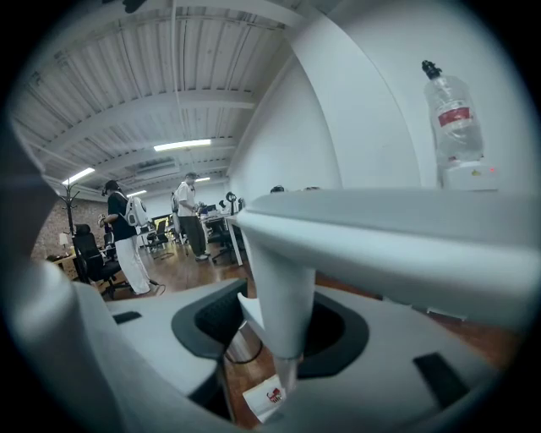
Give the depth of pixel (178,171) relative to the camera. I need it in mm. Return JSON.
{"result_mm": 3692}
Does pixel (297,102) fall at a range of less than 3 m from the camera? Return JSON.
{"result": true}
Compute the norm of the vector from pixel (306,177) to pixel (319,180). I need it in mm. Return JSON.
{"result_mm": 214}
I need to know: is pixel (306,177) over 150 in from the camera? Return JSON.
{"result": false}
